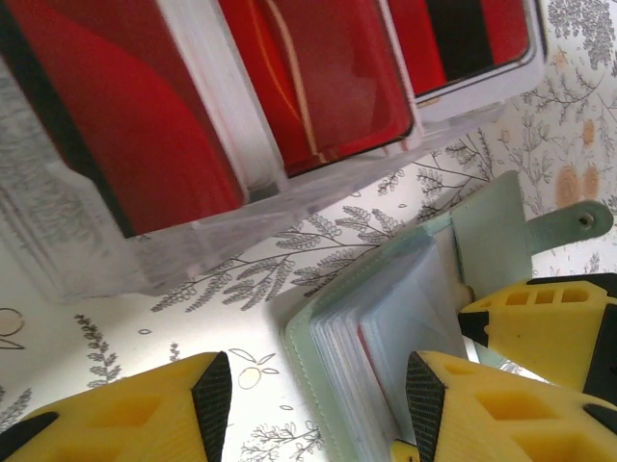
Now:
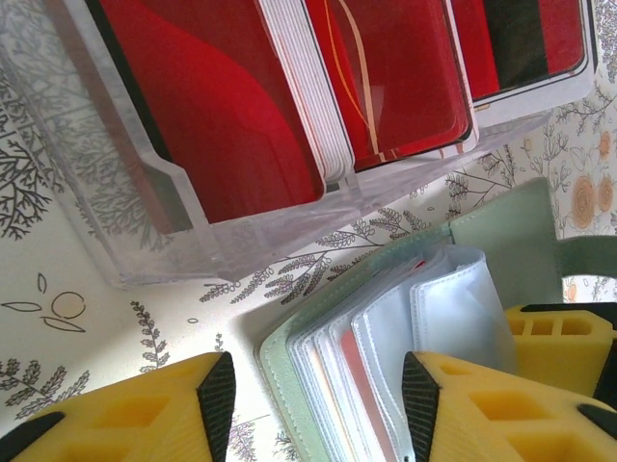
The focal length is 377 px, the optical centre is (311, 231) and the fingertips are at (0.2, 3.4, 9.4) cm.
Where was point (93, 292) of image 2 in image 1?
[31, 307]
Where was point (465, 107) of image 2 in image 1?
[405, 102]
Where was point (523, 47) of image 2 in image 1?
[467, 38]
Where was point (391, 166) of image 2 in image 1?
[335, 166]
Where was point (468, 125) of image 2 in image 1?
[409, 121]
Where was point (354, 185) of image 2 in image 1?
[285, 188]
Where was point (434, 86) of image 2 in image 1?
[368, 82]
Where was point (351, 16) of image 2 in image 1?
[278, 12]
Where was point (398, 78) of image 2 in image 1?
[331, 75]
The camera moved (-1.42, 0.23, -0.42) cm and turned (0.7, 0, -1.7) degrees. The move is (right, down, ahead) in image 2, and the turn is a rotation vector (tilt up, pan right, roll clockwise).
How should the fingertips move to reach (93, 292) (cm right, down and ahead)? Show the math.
In image 1: (31, 307)
Lens distortion: small
Without the rotation = (31, 307) rotated by (-0.7, 0, 1.7) degrees = (28, 303)
Disparity in x = 28 - 93 = -65 px
Pixels from centre = 28 - 311 = -283 px
Depth = (focal length * move right - pixels from centre * move ahead) / disparity = (377 * (-1.42) - (-283) * (-0.42)) / (-65) = (-535.34 - 118.86) / (-65) = -654.2 / (-65) = 10.1 cm
Right of the camera = (x - centre x) * depth / focal length = (93 - 311) * 10.1 / 377 = -5.8 cm
Down from the camera = (y - centre y) * depth / focal length = (292 - 231) * 10.1 / 377 = 1.6 cm
From the fingertips = (right, down, depth) - fingertips = (-5.8, 1.6, 10.1) - (0.2, 3.4, 9.4) = (-6.0, -1.8, 0.7) cm
Would closing now pinch that exact spot? no
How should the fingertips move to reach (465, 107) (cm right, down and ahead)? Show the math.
In image 1: (405, 102)
Lens distortion: small
Without the rotation = (405, 102) rotated by (-0.7, 0, 1.7) degrees = (408, 110)
Disparity in x = 408 - 465 = -57 px
Pixels from centre = 408 - 311 = 97 px
Depth = (focal length * move right - pixels from centre * move ahead) / disparity = (377 * (-1.42) - 97 * (-0.42)) / (-57) = (-535.34 - (-40.74)) / (-57) = -494.6 / (-57) = 8.7 cm
Right of the camera = (x - centre x) * depth / focal length = (465 - 311) * 8.7 / 377 = 3.6 cm
Down from the camera = (y - centre y) * depth / focal length = (107 - 231) * 8.7 / 377 = -2.9 cm
From the fingertips = (right, down, depth) - fingertips = (3.6, -2.9, 8.7) - (0.2, 3.4, 9.4) = (3.4, -6.3, -0.7) cm
Would closing now pinch that exact spot? no
